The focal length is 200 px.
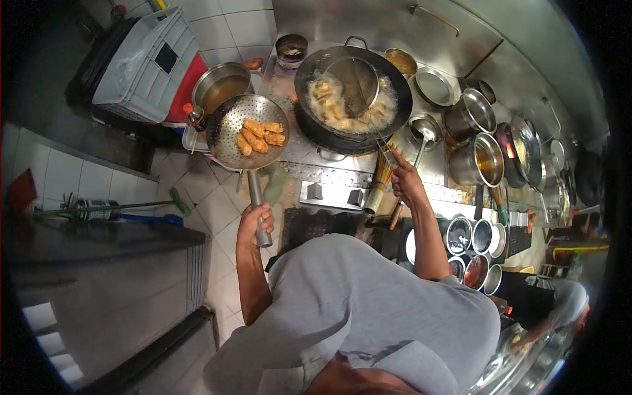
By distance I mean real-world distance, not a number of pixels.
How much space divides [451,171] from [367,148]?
439mm

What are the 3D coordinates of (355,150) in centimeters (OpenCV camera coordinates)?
(18.9, -14.6, 76.6)

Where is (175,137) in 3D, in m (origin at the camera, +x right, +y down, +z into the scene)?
(-1.136, -0.432, 1.432)

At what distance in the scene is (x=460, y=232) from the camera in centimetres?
62.0

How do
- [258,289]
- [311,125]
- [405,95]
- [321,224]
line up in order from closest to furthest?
[258,289] → [405,95] → [311,125] → [321,224]

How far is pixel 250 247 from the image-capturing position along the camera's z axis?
1.491 feet

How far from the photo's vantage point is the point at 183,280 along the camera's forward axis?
0.96 m

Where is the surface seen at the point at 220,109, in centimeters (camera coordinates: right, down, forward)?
(-26.7, -24.1, 55.0)

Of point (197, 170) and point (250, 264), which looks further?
point (197, 170)

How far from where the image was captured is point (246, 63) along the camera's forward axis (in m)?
1.15

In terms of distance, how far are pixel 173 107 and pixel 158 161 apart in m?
0.74

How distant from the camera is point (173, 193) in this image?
1405mm

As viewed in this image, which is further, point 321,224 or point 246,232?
point 321,224

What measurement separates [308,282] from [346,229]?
3.726 feet

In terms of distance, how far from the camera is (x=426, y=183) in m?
0.78

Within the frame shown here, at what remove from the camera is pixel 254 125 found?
59.1 centimetres

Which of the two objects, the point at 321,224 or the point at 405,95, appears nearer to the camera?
the point at 405,95

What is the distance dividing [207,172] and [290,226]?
0.77 metres

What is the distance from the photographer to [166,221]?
4.372 ft

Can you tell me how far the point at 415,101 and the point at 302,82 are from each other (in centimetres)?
56.8

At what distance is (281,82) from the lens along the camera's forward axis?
0.84 metres

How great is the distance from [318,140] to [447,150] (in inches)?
24.51

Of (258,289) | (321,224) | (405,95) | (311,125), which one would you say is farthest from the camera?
(321,224)
